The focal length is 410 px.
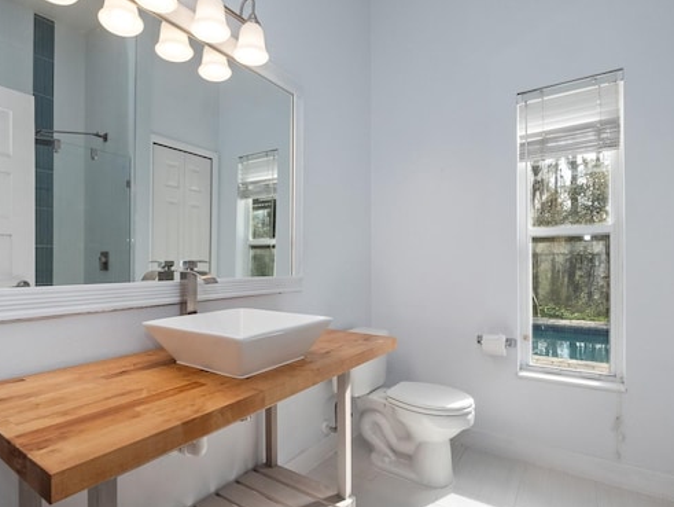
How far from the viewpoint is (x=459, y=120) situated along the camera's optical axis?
248 cm

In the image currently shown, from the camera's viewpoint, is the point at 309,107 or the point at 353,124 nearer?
the point at 309,107

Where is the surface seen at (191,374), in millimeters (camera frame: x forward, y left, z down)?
(1038, 386, 317)

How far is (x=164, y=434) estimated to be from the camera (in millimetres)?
692

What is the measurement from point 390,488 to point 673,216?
1815 mm

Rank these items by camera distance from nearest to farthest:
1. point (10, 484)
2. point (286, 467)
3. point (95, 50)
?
point (10, 484)
point (95, 50)
point (286, 467)

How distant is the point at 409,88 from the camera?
2.63m

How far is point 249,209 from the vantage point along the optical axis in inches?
68.6

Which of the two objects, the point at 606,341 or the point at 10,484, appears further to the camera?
the point at 606,341

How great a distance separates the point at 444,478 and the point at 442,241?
1269 millimetres

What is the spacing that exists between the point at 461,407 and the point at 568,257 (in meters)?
1.01

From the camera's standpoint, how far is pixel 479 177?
2.42m

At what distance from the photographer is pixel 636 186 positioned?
2082mm

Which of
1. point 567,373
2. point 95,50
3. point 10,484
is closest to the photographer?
point 10,484

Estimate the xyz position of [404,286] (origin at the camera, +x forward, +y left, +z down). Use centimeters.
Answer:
(264, -41, 21)

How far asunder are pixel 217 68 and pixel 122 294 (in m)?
0.96

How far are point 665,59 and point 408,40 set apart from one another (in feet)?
4.29

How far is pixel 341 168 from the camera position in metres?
2.39

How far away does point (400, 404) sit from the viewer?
6.66 feet

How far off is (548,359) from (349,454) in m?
1.32

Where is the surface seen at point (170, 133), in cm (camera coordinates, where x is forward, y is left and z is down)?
(141, 60, -43)

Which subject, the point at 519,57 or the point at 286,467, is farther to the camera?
the point at 519,57

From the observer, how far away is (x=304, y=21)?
81.3 inches
